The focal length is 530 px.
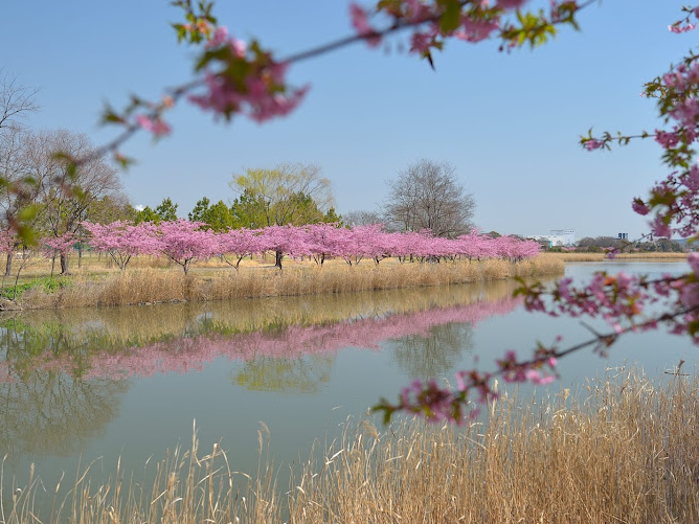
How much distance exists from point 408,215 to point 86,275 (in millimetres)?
21588

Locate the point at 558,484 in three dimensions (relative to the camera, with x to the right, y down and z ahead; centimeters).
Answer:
(134, 143, 341)

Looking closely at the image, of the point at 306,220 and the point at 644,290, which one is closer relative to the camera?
the point at 644,290

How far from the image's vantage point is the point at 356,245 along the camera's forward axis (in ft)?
90.3

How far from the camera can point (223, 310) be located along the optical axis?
15.2 m

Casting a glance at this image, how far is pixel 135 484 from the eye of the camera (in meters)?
4.41

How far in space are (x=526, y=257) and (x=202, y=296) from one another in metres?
32.1

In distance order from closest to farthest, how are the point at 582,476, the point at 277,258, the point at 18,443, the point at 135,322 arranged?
the point at 582,476 → the point at 18,443 → the point at 135,322 → the point at 277,258

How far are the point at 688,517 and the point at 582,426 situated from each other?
0.81 metres

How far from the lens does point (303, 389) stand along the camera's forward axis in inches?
296

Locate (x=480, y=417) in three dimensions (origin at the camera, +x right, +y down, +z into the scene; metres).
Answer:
(1.35, 1.61, 5.46)

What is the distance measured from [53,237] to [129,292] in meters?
6.24

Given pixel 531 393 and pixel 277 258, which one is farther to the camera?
pixel 277 258

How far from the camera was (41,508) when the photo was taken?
13.6ft

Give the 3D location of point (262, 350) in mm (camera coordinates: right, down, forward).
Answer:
(-1677, 1707, 10154)

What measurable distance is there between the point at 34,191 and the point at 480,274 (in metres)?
27.1

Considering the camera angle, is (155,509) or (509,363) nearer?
(509,363)

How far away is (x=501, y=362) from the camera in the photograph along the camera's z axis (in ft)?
3.93

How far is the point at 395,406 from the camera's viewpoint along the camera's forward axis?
1116 mm

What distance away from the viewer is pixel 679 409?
4.65 meters

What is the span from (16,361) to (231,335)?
400 cm

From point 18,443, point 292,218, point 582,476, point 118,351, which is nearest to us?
point 582,476

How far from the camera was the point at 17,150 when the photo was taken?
615 inches
